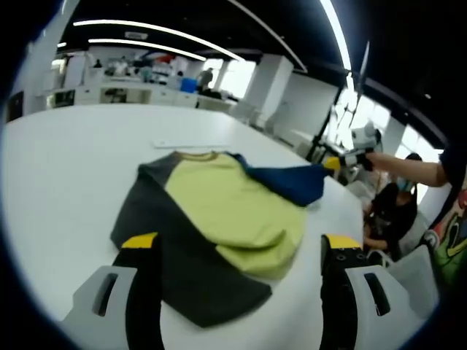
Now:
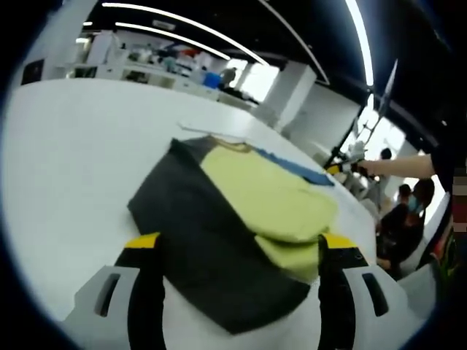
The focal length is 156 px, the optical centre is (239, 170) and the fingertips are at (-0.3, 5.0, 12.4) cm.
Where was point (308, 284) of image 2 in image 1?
[269, 284]
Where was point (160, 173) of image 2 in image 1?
[133, 199]
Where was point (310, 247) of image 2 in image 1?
[270, 250]
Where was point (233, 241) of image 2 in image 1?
[196, 252]
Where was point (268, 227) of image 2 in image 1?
[227, 236]
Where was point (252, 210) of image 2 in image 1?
[212, 222]
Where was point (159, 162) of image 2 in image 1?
[131, 189]
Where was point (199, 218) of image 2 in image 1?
[166, 235]
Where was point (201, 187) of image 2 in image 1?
[165, 207]
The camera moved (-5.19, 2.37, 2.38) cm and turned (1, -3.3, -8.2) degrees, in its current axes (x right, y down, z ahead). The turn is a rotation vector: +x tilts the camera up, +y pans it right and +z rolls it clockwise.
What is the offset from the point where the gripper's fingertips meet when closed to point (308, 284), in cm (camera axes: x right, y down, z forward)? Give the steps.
Same point in image 1: (269, 284)
Lens distortion: too large to triangulate
Depth by eye ≈ 12.0 cm
Right of the camera ≈ 7.4 cm
Down from the camera ≈ 12.1 cm
Offset = (right, down, depth) − fingertips = (7.4, 12.1, 12.0) − (-0.3, 5.0, 12.4) = (7.7, 7.1, -0.4) cm
Between the fingers? no
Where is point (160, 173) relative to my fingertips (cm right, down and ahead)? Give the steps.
Same point in image 1: (133, 199)
Lens distortion: too large to triangulate
Depth by eye ≈ 18.7 cm
Right of the camera ≈ -10.4 cm
Down from the camera ≈ 0.4 cm
Offset = (right, down, depth) − fingertips = (-10.4, 0.4, 18.7) − (-0.3, 5.0, 12.4) = (-10.1, -4.6, 6.3) cm
Between the fingers? no
